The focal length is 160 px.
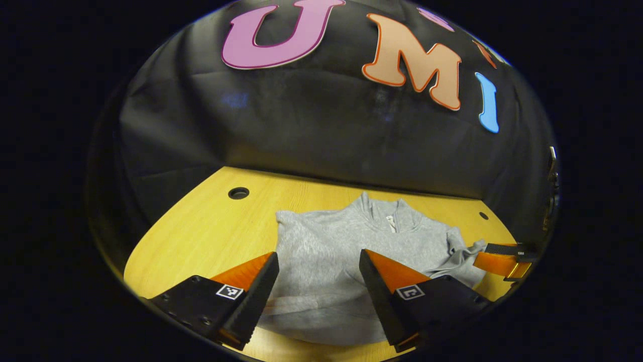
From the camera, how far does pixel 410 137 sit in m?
0.358

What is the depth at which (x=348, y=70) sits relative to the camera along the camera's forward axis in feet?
0.878

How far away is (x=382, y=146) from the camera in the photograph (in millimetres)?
377

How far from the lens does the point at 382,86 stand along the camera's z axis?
0.291 meters

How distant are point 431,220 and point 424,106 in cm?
32.9

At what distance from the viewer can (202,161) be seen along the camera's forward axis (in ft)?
1.309

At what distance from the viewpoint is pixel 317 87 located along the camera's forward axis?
0.298 m

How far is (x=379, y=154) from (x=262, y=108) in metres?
0.319

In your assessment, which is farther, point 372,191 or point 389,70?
point 372,191

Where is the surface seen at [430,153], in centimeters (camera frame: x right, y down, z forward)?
(31.0, -10.1, 37.6)

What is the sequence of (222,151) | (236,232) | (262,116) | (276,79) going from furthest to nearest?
(222,151), (262,116), (276,79), (236,232)

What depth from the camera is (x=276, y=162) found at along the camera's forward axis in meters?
0.415

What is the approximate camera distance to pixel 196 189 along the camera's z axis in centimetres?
32.7

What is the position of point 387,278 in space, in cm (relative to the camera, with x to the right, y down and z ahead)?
(4.7, 7.7, 9.1)

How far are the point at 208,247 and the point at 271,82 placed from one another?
1.304 ft

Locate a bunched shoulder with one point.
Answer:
(462, 249)

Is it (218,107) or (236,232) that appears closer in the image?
(236,232)

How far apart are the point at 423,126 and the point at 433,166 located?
14.2 cm
